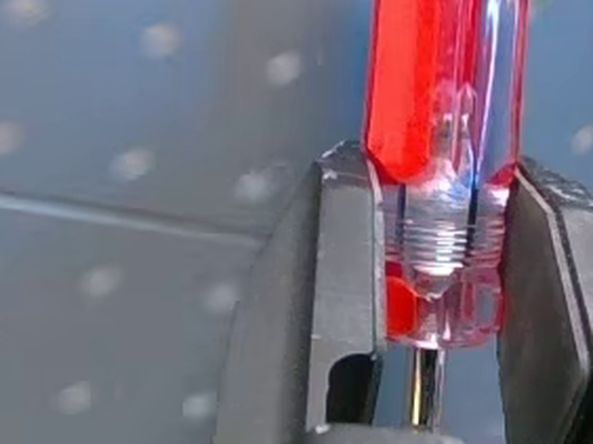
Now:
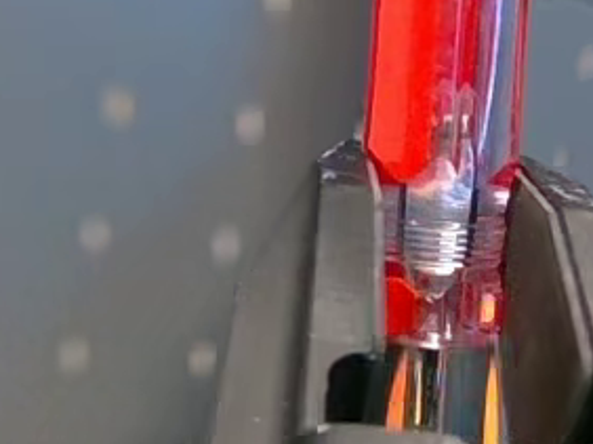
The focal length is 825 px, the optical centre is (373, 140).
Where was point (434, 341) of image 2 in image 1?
moved
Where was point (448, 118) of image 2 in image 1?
moved
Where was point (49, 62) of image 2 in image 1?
hidden
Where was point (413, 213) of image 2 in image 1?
moved
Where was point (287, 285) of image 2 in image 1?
on the gripper
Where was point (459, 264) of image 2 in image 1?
moved
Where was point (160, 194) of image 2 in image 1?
out of view
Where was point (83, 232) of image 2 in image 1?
out of view
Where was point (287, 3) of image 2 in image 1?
hidden
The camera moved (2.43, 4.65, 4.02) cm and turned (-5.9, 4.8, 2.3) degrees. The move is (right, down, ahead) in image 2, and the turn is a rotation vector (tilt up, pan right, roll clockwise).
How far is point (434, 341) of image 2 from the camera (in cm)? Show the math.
Match in image 1: it moved, so can't triangulate
Estimated depth ≈ 11.3 cm
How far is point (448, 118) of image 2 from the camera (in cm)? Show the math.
Match in image 1: it moved, so can't triangulate
Estimated depth ≈ 11.4 cm
